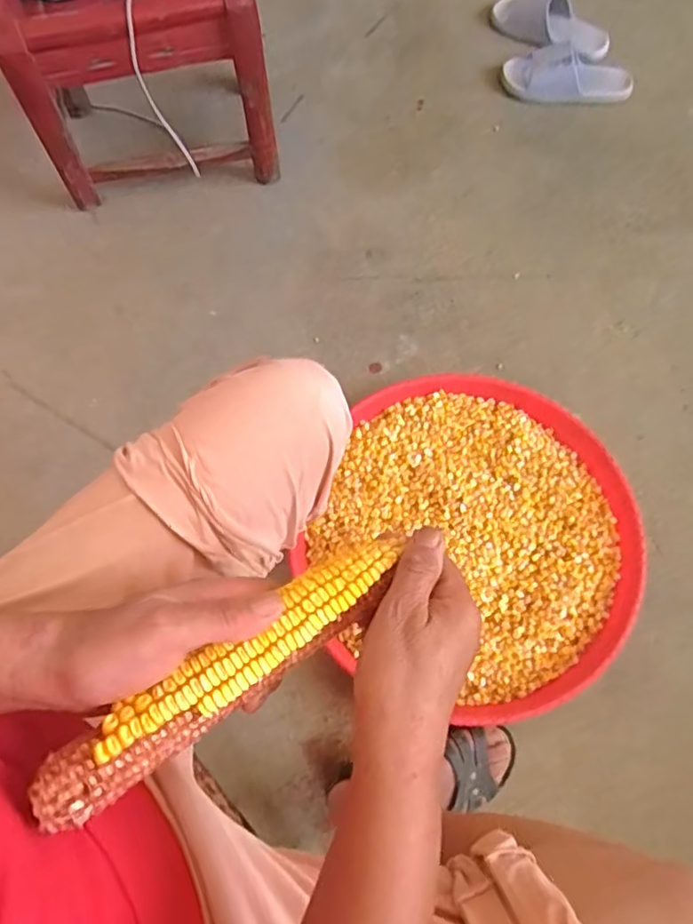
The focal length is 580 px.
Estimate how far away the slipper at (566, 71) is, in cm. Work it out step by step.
Opposite edges: (500, 77), (631, 77)
Real span parallel to the image plane: about 25.5 cm
Span in pixels = 631 - 500 = 131 px
Depth = focal length * real span / span in pixels = 580 * 25.5 / 131 = 112.9 cm
